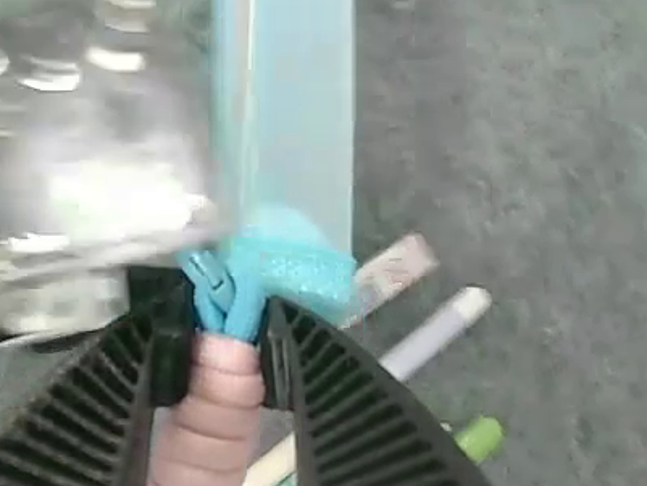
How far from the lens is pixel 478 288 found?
32.7 cm

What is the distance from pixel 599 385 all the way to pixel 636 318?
3.5 centimetres

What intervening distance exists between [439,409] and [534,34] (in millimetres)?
175

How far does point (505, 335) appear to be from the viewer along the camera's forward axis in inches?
12.95

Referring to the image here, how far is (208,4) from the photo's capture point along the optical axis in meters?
0.305

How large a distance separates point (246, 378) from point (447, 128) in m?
0.222

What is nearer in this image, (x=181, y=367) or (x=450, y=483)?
(x=450, y=483)

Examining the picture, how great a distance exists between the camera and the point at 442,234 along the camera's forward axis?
1.063 ft

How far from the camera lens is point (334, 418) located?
4.02 inches

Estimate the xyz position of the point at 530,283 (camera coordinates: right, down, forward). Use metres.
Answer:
(0.091, 0.018, 0.332)

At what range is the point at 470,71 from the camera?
330 mm

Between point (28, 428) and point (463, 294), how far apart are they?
24.7cm

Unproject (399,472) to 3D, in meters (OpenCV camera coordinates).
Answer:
(0.009, 0.028, 0.092)

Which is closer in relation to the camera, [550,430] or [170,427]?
[170,427]

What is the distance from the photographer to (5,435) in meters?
0.091

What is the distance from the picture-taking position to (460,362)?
0.324 m

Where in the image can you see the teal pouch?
(284, 52)

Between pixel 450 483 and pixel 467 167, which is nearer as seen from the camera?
pixel 450 483
